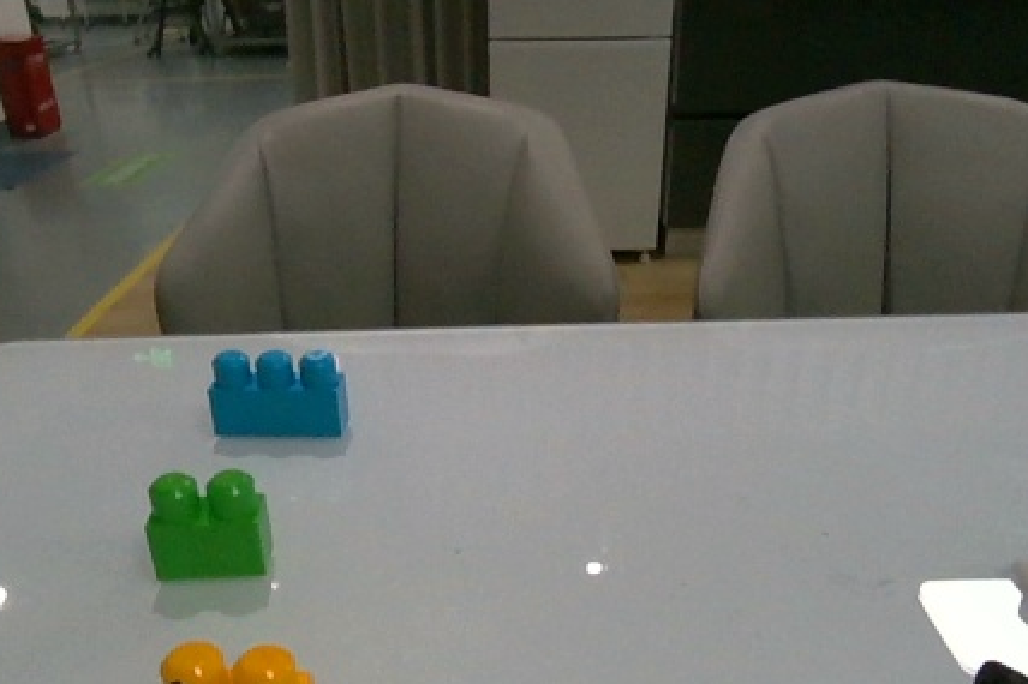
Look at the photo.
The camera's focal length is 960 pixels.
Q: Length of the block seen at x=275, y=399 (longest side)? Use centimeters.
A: 9.7 cm
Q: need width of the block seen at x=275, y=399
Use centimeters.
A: 6.2 cm
